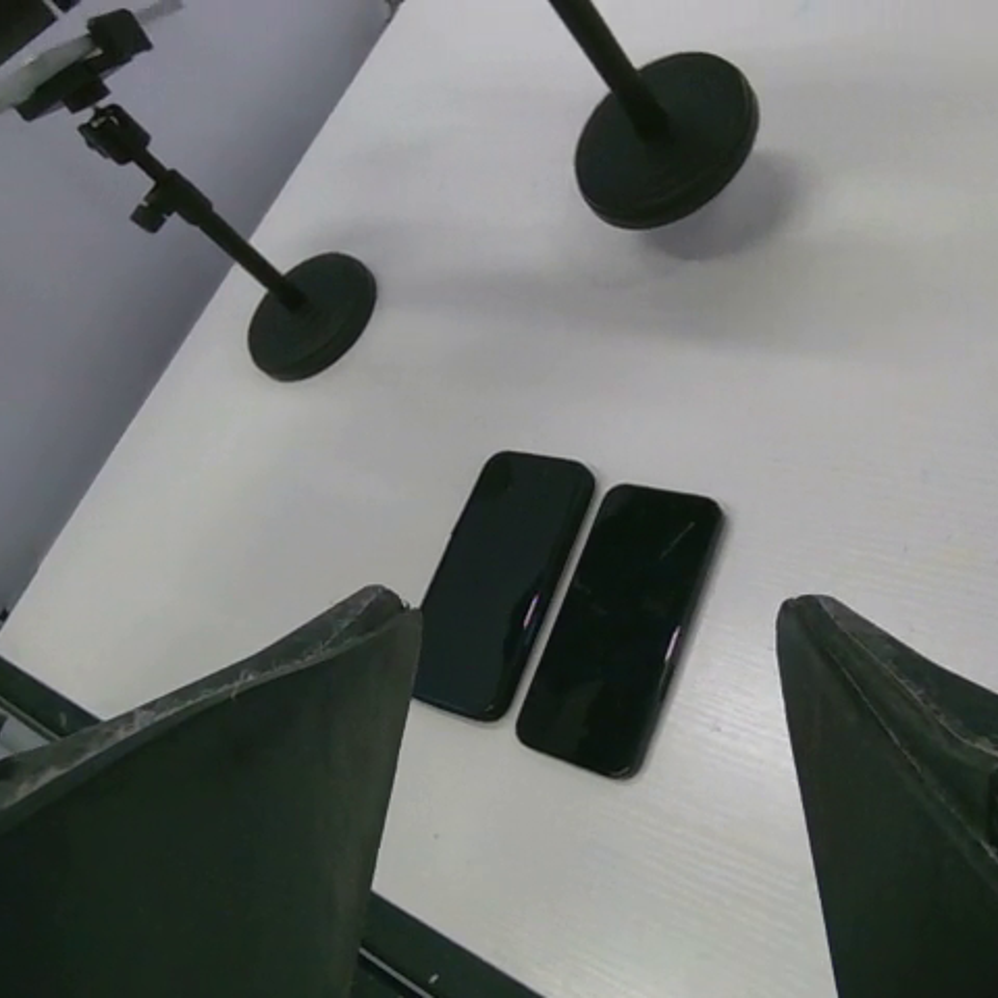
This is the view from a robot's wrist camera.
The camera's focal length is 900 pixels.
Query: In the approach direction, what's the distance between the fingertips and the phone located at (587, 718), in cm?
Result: 11.7 cm
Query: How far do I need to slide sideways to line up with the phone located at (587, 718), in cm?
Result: Left by 0.8 cm
